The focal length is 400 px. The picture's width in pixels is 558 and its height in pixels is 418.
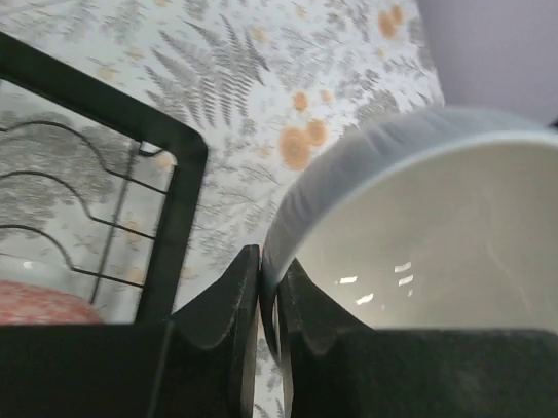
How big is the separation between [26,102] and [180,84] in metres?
0.123

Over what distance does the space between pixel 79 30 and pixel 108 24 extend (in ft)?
0.079

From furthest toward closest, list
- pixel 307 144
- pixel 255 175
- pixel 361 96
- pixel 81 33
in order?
pixel 361 96
pixel 307 144
pixel 255 175
pixel 81 33

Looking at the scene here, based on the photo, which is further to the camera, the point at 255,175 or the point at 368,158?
the point at 255,175

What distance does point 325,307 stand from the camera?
89 millimetres

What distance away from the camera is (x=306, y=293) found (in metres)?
0.098

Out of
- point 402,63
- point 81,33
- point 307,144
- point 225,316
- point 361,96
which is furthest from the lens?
point 402,63

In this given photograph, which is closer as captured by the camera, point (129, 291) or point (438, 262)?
point (438, 262)

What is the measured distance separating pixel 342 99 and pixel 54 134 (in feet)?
1.080

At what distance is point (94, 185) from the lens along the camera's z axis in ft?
0.955

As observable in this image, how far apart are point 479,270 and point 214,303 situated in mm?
138

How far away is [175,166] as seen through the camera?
30.8 cm

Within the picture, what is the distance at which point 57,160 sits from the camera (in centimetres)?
27.6

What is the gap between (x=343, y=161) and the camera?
0.415ft

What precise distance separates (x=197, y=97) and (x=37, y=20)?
131 millimetres

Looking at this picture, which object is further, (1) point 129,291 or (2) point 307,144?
(2) point 307,144

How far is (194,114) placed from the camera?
35.3cm

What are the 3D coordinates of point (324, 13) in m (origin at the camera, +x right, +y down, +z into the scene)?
(0.055, -0.236, 0.485)

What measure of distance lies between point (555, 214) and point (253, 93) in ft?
0.989

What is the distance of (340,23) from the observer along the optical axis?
1.658 ft

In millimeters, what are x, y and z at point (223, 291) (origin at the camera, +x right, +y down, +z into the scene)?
(-14, 20, 98)

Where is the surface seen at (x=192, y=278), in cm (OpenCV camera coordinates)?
(-7.3, 5.9, 33.8)

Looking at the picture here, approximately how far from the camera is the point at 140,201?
1.029 feet
